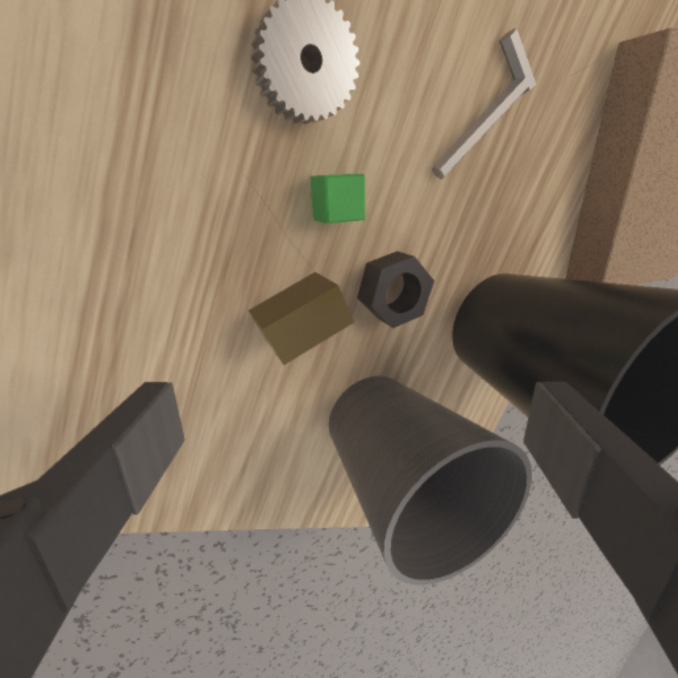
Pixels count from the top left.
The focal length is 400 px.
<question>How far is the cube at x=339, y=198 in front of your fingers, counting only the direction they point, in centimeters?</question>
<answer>7.5 cm</answer>
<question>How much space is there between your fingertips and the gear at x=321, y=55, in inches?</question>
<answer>5.2 in</answer>
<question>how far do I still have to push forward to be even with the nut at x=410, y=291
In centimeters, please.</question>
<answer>10.4 cm</answer>
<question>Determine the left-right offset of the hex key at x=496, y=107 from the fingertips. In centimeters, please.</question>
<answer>right by 6.8 cm</answer>
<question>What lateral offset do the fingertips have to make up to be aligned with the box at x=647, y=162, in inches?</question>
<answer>right by 6.3 in</answer>
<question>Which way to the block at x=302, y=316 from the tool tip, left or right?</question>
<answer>left</answer>
